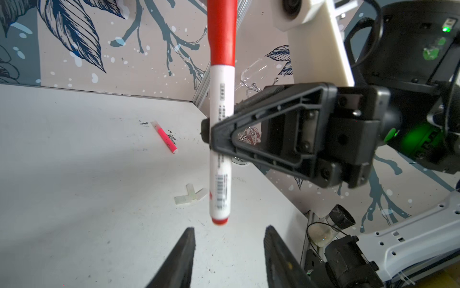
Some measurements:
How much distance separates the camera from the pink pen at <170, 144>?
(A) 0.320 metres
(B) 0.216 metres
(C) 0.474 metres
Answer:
C
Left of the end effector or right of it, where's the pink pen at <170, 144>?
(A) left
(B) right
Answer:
A
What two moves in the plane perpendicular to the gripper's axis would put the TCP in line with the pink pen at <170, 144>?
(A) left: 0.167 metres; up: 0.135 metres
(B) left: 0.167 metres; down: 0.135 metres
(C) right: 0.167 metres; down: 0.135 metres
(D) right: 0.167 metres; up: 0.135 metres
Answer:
B
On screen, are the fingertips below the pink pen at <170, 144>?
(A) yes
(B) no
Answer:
A
